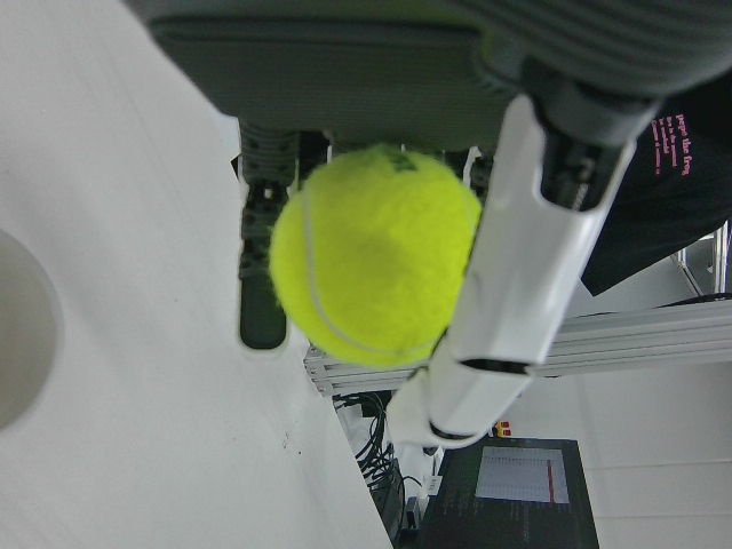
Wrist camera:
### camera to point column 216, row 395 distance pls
About 50.3 cm from the camera.

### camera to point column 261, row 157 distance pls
About 13.1 cm from the camera.

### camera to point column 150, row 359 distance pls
About 42.4 cm from the camera.

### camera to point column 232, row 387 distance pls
About 52.8 cm from the camera.

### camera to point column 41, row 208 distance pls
About 35.2 cm from the camera.

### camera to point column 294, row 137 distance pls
About 12.7 cm from the camera.

